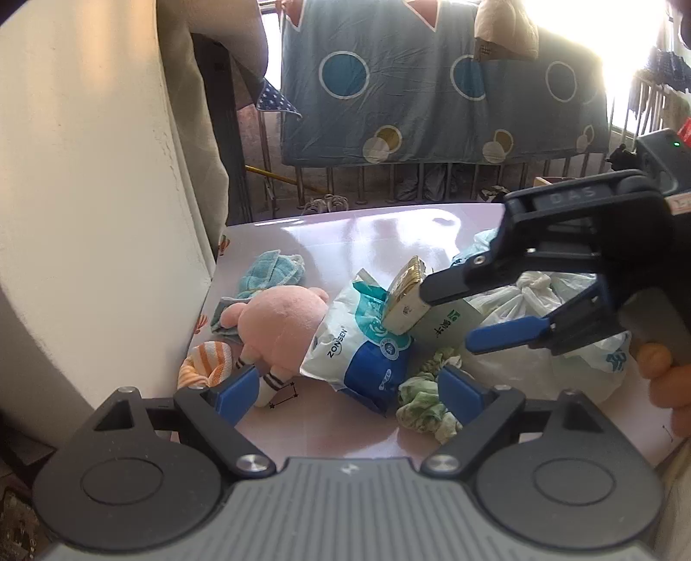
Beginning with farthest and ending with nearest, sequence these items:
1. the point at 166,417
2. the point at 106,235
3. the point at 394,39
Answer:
the point at 394,39, the point at 106,235, the point at 166,417

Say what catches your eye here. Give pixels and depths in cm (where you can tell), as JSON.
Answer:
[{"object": "gold box", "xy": [406, 298], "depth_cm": 25.8}, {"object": "teal cloth", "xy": [272, 272], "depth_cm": 38.4}, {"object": "tied plastic bag", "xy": [544, 311]}, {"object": "pink plush toy", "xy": [281, 319], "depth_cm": 27.6}, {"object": "cream wall", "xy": [95, 216], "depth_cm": 18.8}, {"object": "blue spotted sheet", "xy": [432, 86], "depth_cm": 114.0}]

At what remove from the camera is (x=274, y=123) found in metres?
1.265

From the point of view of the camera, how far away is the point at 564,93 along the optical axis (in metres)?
1.089

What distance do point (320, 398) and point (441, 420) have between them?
11.1 cm

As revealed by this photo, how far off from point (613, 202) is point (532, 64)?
5.123 feet

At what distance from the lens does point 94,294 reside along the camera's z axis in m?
0.189

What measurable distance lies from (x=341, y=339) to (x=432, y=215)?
362 mm

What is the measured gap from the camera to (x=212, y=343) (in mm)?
279

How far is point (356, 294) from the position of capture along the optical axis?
297 millimetres

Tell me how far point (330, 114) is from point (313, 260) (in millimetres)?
1026

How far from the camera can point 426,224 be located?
1.675 feet

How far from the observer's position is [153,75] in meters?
0.240

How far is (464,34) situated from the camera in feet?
3.195

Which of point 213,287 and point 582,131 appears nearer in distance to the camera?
point 213,287

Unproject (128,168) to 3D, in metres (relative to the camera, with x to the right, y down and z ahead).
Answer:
(-0.206, -0.116, 0.230)

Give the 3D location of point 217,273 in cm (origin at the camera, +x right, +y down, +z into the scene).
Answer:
(-19.7, -3.0, 44.8)

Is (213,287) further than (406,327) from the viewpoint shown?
Yes
